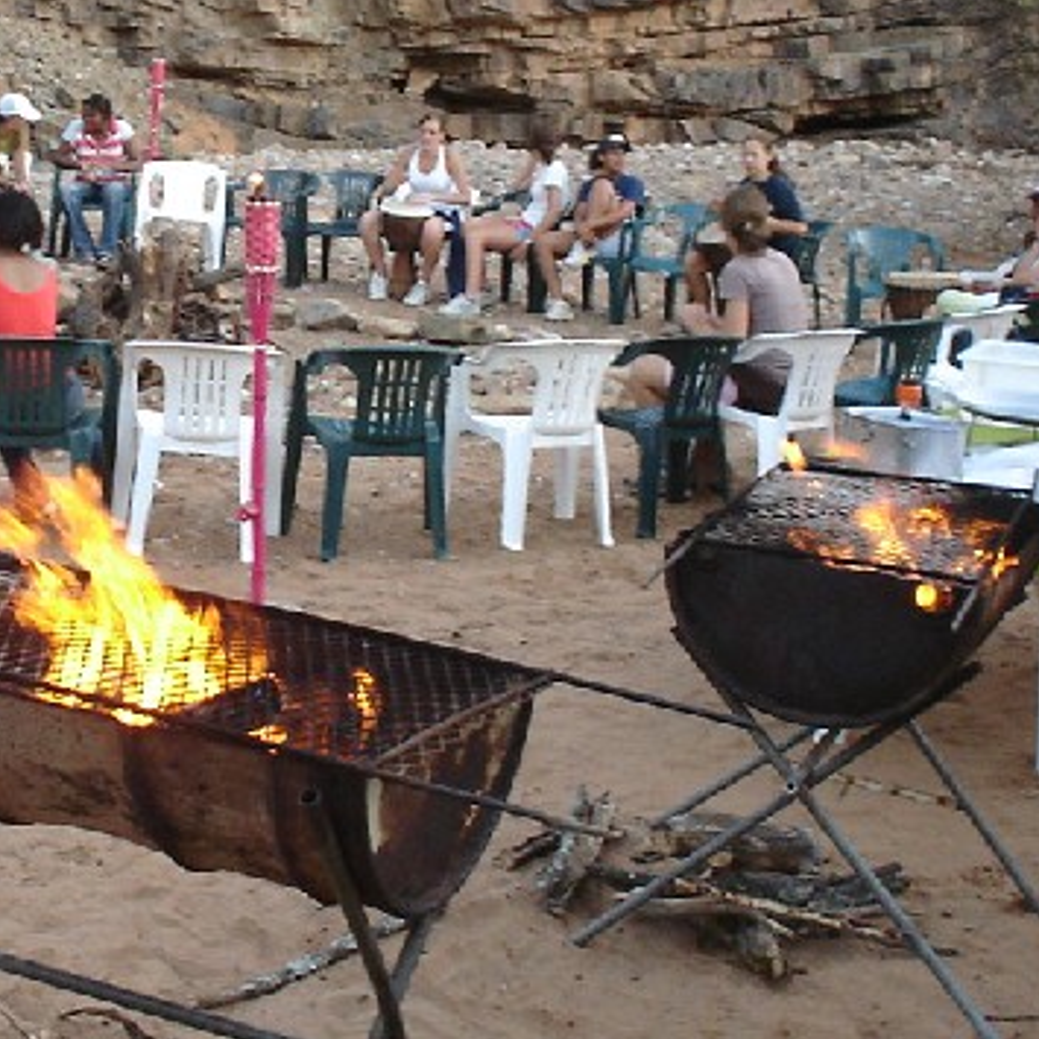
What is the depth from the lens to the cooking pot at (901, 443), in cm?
631.2
